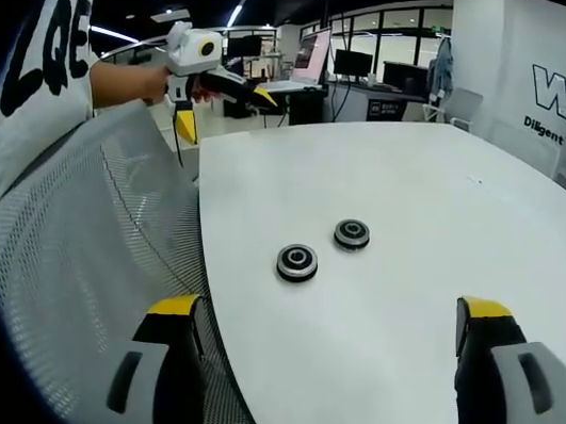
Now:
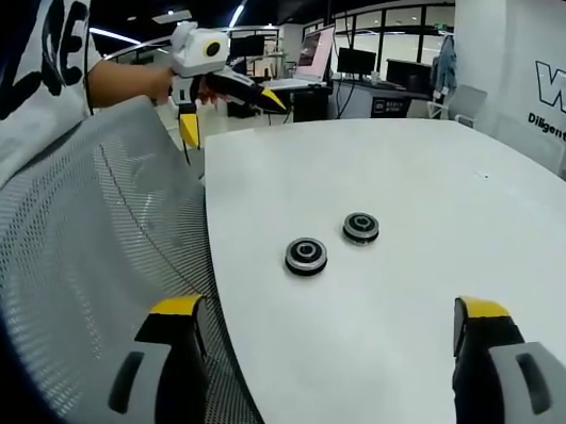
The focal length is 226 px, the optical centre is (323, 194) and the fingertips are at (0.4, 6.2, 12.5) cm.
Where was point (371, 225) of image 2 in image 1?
[362, 232]
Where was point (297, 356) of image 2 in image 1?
[289, 359]
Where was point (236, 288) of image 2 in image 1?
[228, 292]
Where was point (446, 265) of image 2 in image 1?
[438, 271]
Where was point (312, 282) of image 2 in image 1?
[303, 288]
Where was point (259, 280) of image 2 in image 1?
[251, 285]
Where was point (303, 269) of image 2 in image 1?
[294, 276]
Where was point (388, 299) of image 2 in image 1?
[379, 306]
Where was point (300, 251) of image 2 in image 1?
[291, 258]
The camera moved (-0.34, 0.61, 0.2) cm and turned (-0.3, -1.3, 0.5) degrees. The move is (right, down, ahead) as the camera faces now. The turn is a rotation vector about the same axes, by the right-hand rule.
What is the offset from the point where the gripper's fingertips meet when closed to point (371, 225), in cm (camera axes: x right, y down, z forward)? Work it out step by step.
Same point in image 1: (362, 232)
Lens distortion: small
Without the rotation = (362, 232) rotated by (0.3, 1.3, -0.5) degrees = (368, 231)
Parallax in y = 231 - 225 = 6 px, too small to triangulate
Depth: about 26.3 cm
Right of the camera = (x - centre x) * depth / focal length = (371 - 323) * 26.3 / 226 = 5.6 cm
Down from the camera = (y - centre y) * depth / focal length = (225 - 194) * 26.3 / 226 = 3.6 cm
Offset = (right, down, depth) - fingertips = (5.6, 3.6, 26.3) - (0.4, 6.2, 12.5) = (5.2, -2.6, 13.8) cm
If I closed now, would that point be between the fingertips? no
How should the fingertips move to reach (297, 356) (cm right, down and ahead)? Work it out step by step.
Same point in image 1: (289, 359)
Lens distortion: too large to triangulate
Depth: about 14.5 cm
Right of the camera: about -2.1 cm
Down from the camera: about 12.9 cm
Offset = (right, down, depth) - fingertips = (-2.1, 12.9, 14.5) - (0.4, 6.2, 12.5) = (-2.5, 6.7, 2.0) cm
If I closed now, would that point be between the fingertips? no
